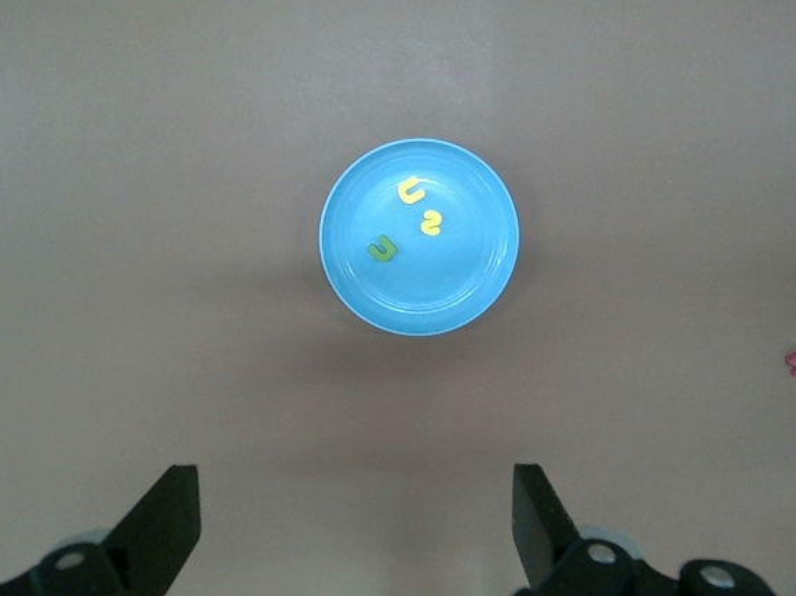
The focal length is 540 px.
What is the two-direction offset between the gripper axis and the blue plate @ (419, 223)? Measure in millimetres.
Go 38 mm to the right and 80 mm up.
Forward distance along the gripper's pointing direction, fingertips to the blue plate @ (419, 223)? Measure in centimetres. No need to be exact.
Around 38 cm forward.
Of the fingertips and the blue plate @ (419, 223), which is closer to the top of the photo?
The blue plate @ (419, 223) is closer to the top edge than the fingertips.
